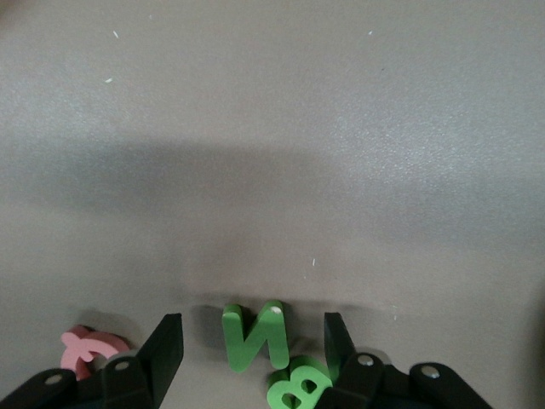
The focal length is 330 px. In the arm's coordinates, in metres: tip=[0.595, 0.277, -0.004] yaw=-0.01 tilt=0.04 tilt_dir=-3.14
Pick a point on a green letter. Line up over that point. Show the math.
Green letter: pixel (243, 344)
Going straight down, the gripper lands at: (252, 325)
Error right in the picture ≈ -0.004 m
Error up in the picture ≈ -0.005 m
Picture right, in the arm's axes = (cos(yaw), sin(yaw)) = (cos(-0.01), sin(-0.01)) = (1.000, -0.010)
Picture up, in the arm's axes = (-sin(yaw), cos(yaw)) = (0.010, 1.000)
Move = error right · picture right + error up · picture up = -0.004 · (1.000, -0.010) + (-0.005) · (0.010, 1.000) = (-0.004, -0.005) m
Goal = tip + move = (0.595, 0.277) + (-0.004, -0.005) = (0.591, 0.272) m
Distance to move = √((-0.004)² + (-0.005)²) = 0.006 m
Lined up before the move (within 0.02 m)? 0.006 < 0.02, so yes
